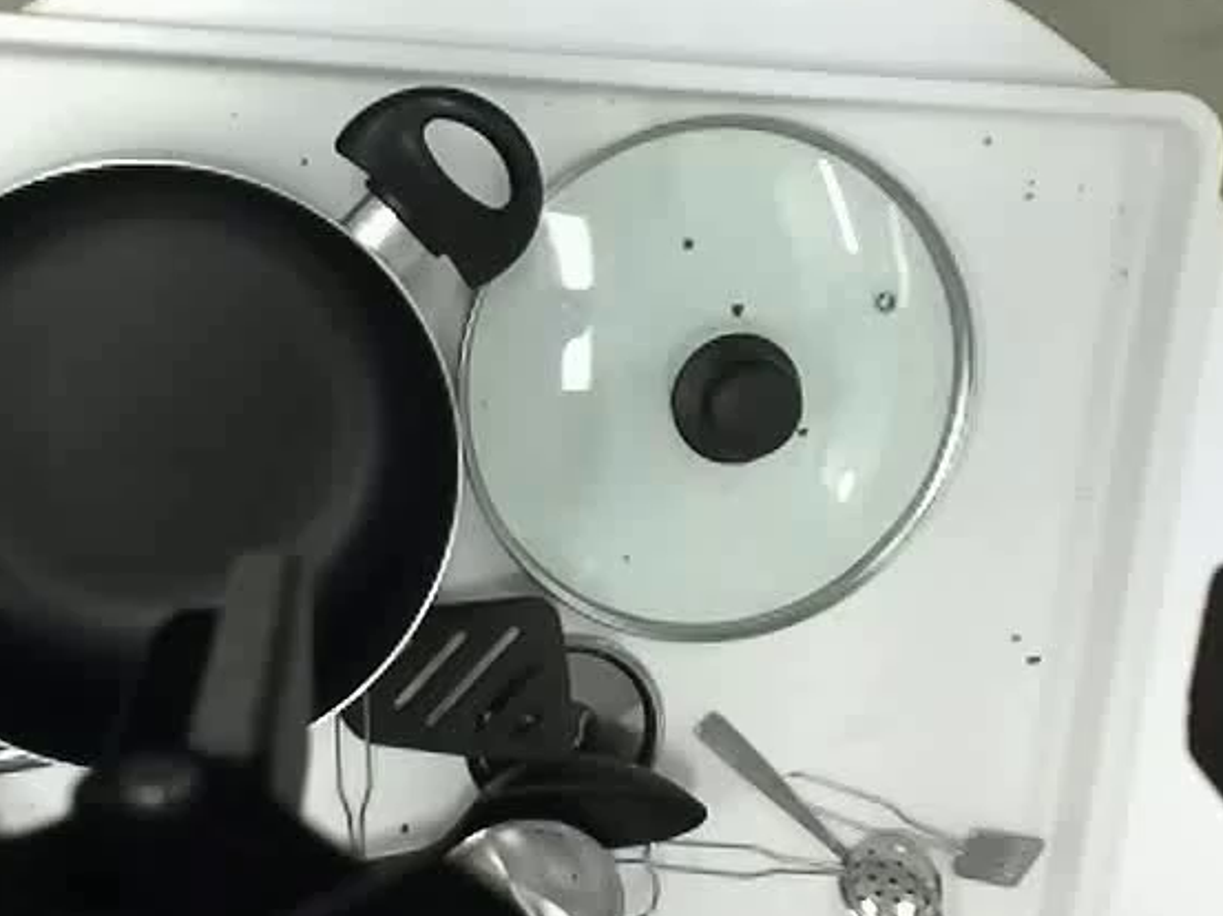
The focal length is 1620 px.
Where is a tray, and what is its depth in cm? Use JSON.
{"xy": [1080, 521], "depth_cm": 80.5}
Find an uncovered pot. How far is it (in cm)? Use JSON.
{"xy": [140, 441], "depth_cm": 73.9}
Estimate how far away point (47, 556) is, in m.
0.742
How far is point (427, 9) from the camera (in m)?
0.740
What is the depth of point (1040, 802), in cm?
83.8
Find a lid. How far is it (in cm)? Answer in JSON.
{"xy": [717, 379], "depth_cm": 74.5}
